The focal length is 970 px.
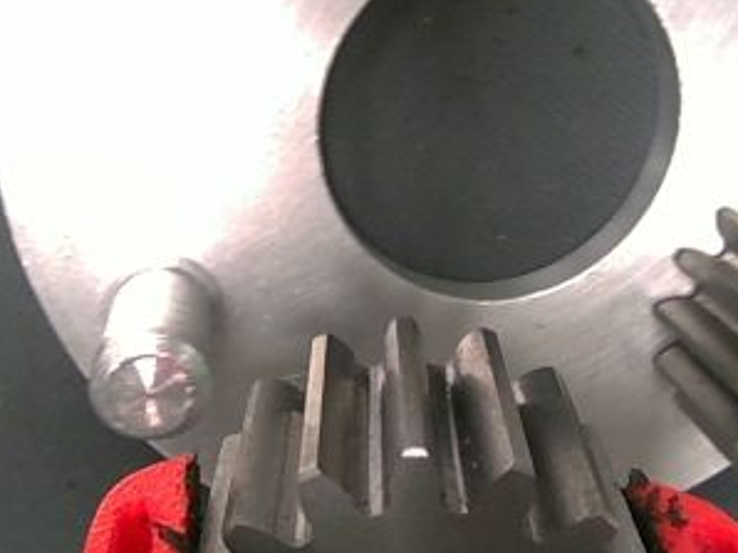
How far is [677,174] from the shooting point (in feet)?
0.47

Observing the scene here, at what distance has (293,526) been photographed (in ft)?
0.27

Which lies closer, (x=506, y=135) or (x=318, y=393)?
(x=318, y=393)

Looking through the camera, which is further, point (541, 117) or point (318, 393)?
point (541, 117)

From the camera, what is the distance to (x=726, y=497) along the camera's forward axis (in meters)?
0.17

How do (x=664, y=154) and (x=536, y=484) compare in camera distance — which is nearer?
(x=536, y=484)

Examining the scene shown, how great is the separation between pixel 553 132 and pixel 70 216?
72 mm

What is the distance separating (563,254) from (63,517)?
92 millimetres

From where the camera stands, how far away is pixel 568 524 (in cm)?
8.0

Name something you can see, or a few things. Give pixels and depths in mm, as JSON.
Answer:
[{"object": "round plate", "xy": [221, 105], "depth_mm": 132}]

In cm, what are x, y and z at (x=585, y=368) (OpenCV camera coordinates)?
(3.3, 1.4, 15.2)

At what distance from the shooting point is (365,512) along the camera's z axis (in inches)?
3.11

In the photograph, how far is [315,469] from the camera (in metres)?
0.08

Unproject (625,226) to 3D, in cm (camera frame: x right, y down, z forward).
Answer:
(3.9, -0.8, 14.9)

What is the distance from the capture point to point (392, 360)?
9.1 centimetres

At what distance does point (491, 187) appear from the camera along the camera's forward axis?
14.7 cm

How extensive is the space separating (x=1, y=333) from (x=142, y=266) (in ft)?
0.08

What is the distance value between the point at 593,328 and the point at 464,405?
67 millimetres
